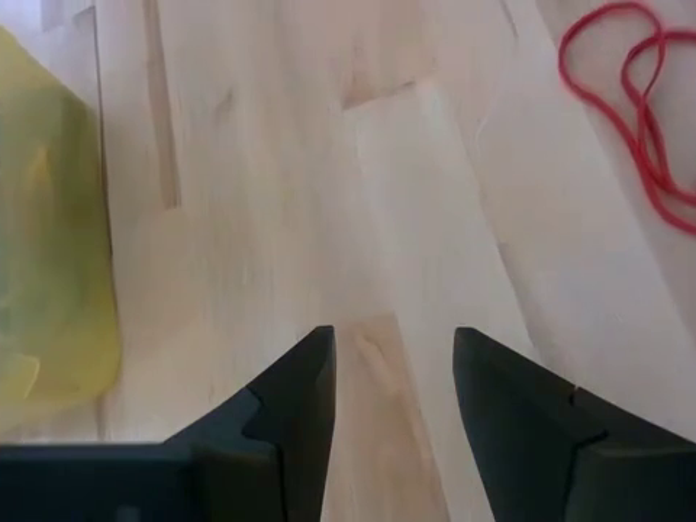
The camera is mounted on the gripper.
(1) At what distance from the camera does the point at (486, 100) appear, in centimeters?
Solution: 18.8 centimeters
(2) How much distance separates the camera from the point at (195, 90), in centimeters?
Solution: 24.2 centimeters
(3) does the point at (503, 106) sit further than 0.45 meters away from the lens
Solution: No
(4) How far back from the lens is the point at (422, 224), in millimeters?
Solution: 184 millimeters
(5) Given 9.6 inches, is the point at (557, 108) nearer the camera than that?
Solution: Yes
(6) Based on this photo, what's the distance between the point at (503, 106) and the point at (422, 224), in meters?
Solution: 0.057 meters
